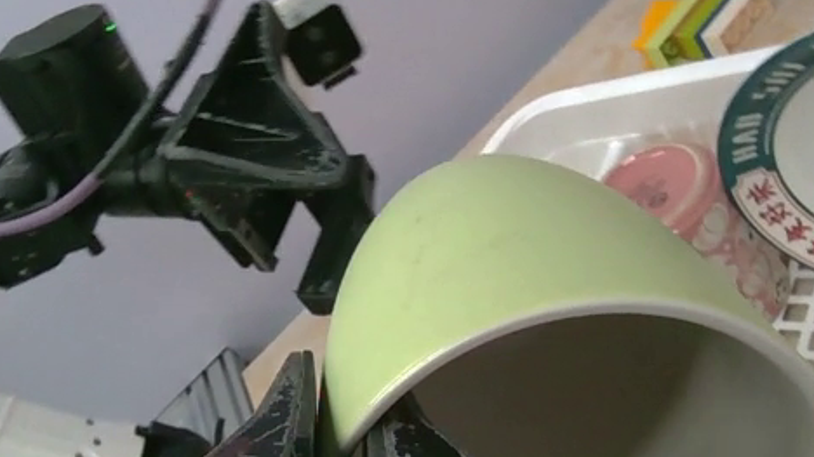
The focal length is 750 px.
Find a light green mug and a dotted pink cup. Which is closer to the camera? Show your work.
Light green mug: at (595, 367), depth ≈ 15.9 cm
Dotted pink cup: at (667, 176), depth ≈ 45.5 cm
Depths: 15.9 < 45.5
Closer: light green mug
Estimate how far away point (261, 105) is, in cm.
34.2
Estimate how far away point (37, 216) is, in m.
0.413
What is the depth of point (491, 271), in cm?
10.7
